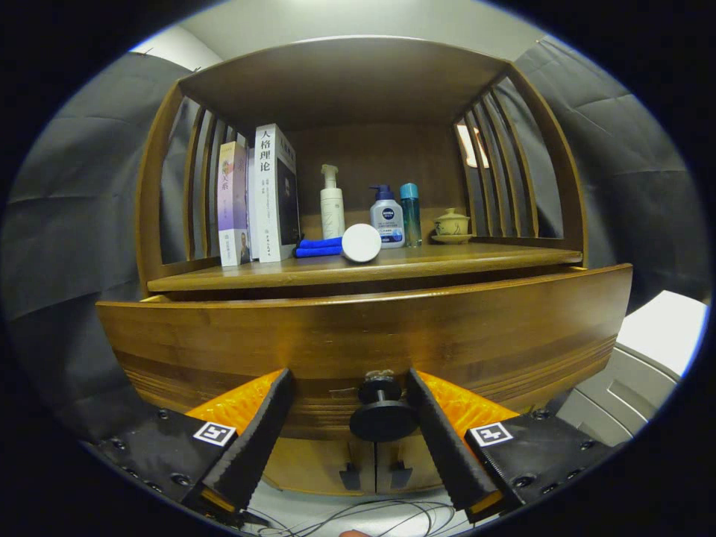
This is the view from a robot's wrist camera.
<question>So which is further, the blue cloth at (318, 245) or the drawer at (365, 335)?</question>
<answer>blue cloth</answer>
<question>For this image, determine the depth of pixel (291, 117). Measure in cm. Leave out the unit.</question>
<answer>44.7</answer>
<question>How much extra depth does pixel (406, 163) have over pixel (162, 295)? Measure in cm. Leave out the unit.</question>
<answer>31.8</answer>
<question>How far away does pixel (214, 163) sit from the point where this was shot? Measure in cm. Leave out the unit.</question>
<answer>37.2</answer>
<question>What is the depth value of pixel (280, 122)? Measure in cm. Leave out the unit.</question>
<answer>46.3</answer>
<question>ok so pixel (214, 272) and pixel (227, 155), which one is further away from the camera in this shot</question>
<answer>pixel (227, 155)</answer>
